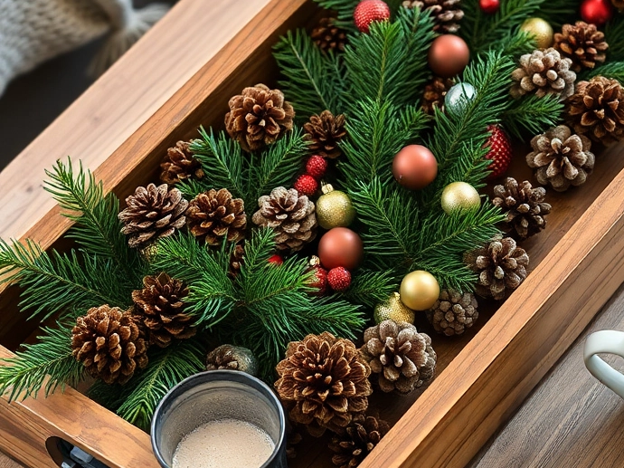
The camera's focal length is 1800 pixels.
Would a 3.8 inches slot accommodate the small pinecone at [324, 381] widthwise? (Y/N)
Y
